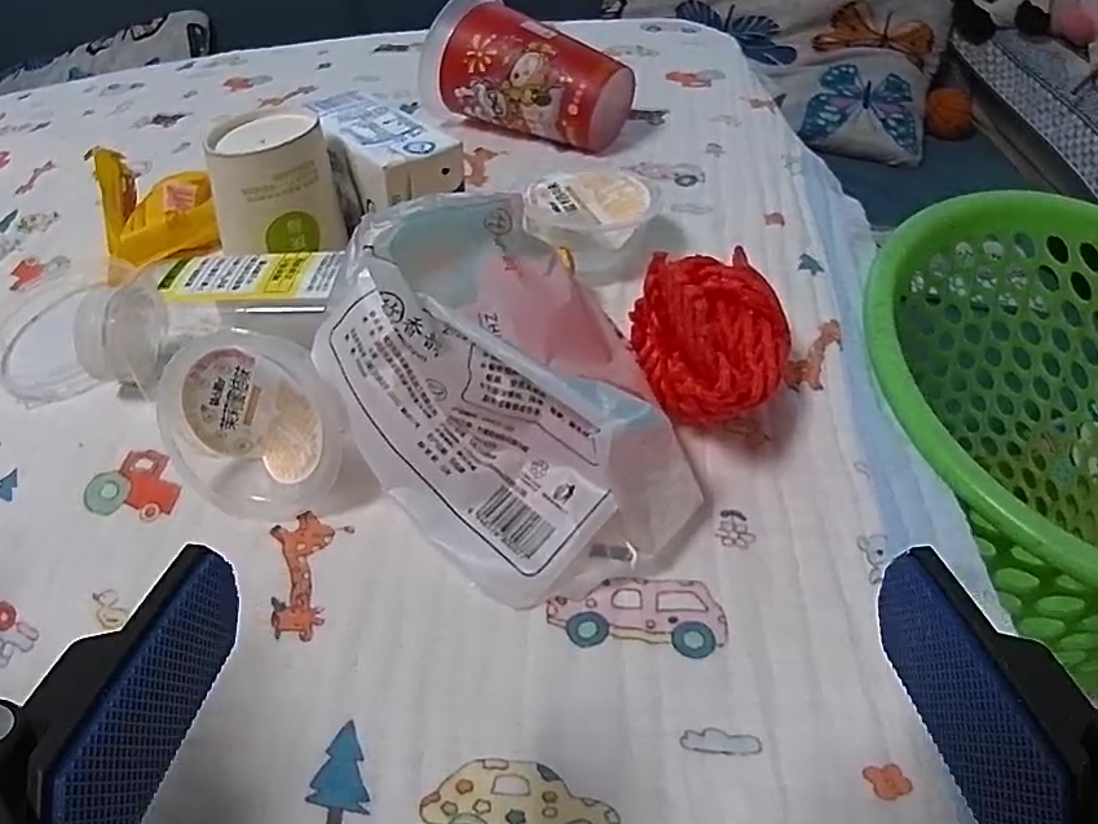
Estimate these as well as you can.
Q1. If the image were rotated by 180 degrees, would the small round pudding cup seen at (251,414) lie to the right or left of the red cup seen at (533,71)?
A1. right

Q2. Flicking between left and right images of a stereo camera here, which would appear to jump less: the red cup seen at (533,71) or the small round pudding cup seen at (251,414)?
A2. the red cup

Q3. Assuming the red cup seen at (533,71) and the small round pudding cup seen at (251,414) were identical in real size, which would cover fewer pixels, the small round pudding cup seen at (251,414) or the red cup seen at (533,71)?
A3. the red cup

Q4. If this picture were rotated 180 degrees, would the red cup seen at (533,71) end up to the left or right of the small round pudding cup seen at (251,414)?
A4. left

